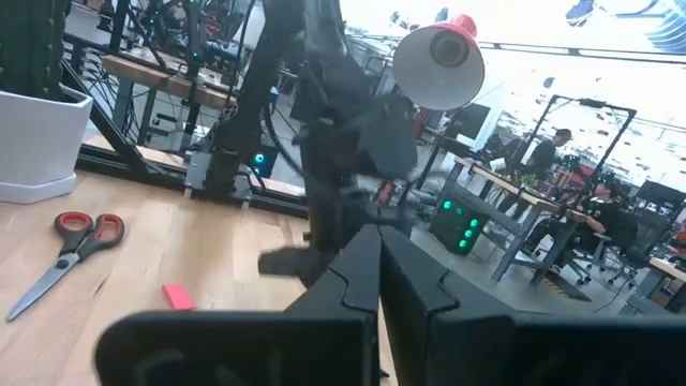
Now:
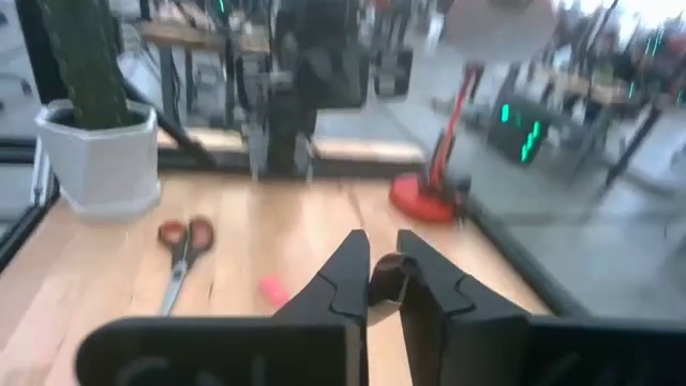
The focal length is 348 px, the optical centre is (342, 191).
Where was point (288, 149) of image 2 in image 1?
[230, 173]
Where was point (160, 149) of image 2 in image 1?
[89, 146]
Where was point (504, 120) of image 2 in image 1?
[446, 207]
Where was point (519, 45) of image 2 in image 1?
[453, 93]
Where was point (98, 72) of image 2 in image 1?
[35, 35]
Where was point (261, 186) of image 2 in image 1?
[191, 202]
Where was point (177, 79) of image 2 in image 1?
[132, 113]
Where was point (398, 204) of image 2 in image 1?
hidden
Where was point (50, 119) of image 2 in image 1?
out of view
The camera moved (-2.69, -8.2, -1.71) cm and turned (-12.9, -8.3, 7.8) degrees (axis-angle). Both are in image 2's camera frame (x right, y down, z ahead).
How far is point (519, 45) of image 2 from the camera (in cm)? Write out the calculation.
Match in image 1: (453, 93)
Lens distortion: small
Without the rotation = (453, 93) rotated by (12.9, 8.3, -7.8) degrees = (504, -29)
Shift in y = -29 − 45 = -74 px
Pixels from centre = -29 − 191 = -220 px
Depth = (focal length × move down − pixels from centre × move ahead) ÷ shift = (348 × (-8.2) − (-220) × (-1.71)) ÷ (-74) = (-2853.6 − 376.2) ÷ (-74) = -3229.8 ÷ (-74) = 43.6 cm
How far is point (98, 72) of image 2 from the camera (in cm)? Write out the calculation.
Match in image 1: (35, 35)
Lens distortion: small
Without the rotation = (35, 35) rotated by (12.9, 8.3, -7.8) degrees = (64, -2)
Shift in y = -2 − 72 = -74 px
Pixels from centre = -2 − 191 = -193 px
Depth = (focal length × move down − pixels from centre × move ahead) ÷ shift = (348 × (-8.2) − (-193) × (-1.71)) ÷ (-74) = (-2853.6 − 330.03) ÷ (-74) = -3183.63 ÷ (-74) = 43.0 cm
